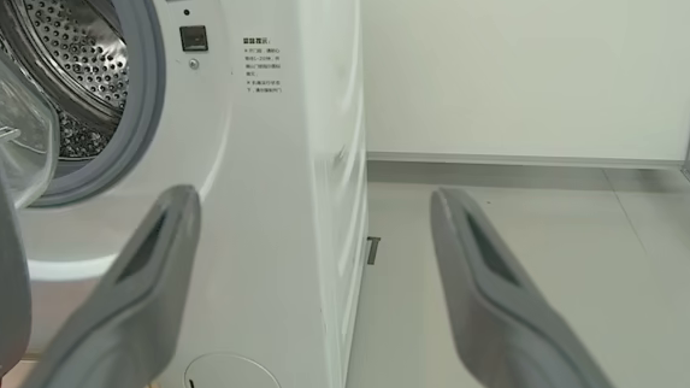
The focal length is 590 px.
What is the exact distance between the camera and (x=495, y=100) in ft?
3.37

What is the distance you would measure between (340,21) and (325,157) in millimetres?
161

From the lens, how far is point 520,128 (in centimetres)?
105.1

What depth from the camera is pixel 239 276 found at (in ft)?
1.75

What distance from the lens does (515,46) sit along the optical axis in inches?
38.20

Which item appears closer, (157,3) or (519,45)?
(157,3)

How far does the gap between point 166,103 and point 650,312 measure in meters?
0.68

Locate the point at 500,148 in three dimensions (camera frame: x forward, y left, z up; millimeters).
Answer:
(1074, -267, 80)

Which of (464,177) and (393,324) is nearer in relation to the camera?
(393,324)

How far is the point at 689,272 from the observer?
0.90 meters

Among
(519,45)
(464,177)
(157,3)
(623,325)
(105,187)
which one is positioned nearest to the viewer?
(157,3)

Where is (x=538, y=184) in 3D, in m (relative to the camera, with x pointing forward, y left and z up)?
(1.150, -0.354, 0.018)

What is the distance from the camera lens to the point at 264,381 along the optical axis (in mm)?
599

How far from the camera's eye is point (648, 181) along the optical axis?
3.746 ft

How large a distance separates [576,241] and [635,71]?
11.25 inches

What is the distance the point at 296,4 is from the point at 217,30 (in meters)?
0.07

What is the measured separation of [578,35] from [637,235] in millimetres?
327

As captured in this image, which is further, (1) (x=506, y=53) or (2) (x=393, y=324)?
(1) (x=506, y=53)

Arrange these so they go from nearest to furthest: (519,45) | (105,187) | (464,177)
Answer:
(105,187)
(519,45)
(464,177)

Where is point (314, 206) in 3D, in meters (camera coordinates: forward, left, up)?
(0.487, 0.026, -0.010)

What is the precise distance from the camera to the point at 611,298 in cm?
85.2

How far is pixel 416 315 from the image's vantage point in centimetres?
83.0

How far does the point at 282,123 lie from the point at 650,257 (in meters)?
0.71
